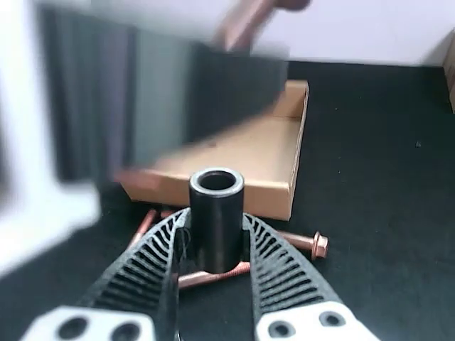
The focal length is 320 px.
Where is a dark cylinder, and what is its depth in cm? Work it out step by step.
Pixel: (209, 205)
Edge pixels: (216, 168), (216, 273)
Size in pixels = 273 - 168 = 105 px
Real size ≈ 3.9 cm
Depth = focal length · real size / size in pixels = 320 · 3.9 / 105 = 11.9 cm
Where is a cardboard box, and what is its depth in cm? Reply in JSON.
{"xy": [261, 148], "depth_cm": 34.5}
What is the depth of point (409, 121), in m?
0.36
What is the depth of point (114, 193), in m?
0.32
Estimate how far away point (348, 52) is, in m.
0.46
